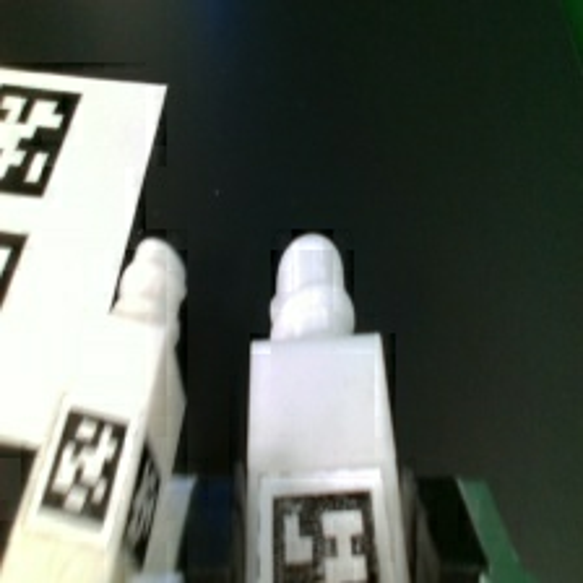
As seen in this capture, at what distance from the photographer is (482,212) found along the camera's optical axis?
197mm

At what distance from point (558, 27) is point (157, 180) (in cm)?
24.7

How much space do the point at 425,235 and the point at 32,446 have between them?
0.554 ft

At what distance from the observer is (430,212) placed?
197 mm

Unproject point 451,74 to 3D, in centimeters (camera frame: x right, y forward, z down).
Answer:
(8.9, 23.7, -6.9)

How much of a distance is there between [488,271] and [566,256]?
3.8 centimetres

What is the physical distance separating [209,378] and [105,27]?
0.16 m

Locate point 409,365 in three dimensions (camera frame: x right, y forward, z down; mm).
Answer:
(46, 167, 18)

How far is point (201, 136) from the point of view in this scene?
0.21 m

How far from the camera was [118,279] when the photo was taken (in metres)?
0.18

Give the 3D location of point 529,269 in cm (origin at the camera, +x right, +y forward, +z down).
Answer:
(10.5, 18.5, -0.4)

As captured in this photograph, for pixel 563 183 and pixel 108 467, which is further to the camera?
pixel 563 183

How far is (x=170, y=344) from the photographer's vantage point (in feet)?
0.46

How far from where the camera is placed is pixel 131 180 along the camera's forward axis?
20.1cm

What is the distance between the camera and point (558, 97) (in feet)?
0.76

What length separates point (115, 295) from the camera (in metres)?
0.18

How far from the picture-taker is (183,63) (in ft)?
0.78

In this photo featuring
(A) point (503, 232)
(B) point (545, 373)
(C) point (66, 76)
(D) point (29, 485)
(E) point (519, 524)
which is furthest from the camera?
(C) point (66, 76)

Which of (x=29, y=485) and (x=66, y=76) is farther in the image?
(x=66, y=76)

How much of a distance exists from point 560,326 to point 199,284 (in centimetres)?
15.5

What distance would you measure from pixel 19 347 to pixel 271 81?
0.14 m

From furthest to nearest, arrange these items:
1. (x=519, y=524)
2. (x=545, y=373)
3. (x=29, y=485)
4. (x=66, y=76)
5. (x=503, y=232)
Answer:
(x=66, y=76), (x=503, y=232), (x=545, y=373), (x=519, y=524), (x=29, y=485)

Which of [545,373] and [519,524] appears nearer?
[519,524]
